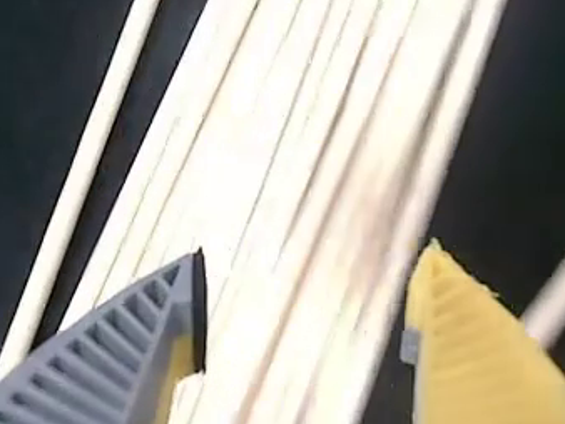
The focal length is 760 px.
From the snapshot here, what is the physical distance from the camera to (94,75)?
18.1cm

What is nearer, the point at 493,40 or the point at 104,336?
the point at 104,336

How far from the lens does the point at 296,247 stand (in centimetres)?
17.7

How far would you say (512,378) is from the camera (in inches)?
4.07

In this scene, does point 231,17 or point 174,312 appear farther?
point 231,17

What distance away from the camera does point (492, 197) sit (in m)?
0.178

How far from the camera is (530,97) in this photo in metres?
0.177

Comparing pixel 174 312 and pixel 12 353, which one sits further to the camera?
pixel 12 353

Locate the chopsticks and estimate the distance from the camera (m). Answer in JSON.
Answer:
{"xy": [366, 89], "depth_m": 0.177}

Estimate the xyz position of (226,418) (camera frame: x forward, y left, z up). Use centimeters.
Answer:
(17.8, 1.3, -4.7)

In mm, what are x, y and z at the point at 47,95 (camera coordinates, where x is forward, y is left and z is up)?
(181, 57, 28)

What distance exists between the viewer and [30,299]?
178 mm

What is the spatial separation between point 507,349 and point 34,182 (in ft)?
0.392

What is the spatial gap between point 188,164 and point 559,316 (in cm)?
9.1

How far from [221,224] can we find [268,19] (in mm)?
50

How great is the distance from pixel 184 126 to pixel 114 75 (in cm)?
2.1

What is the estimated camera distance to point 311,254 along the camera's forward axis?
17.7 cm

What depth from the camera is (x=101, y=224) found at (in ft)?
0.594
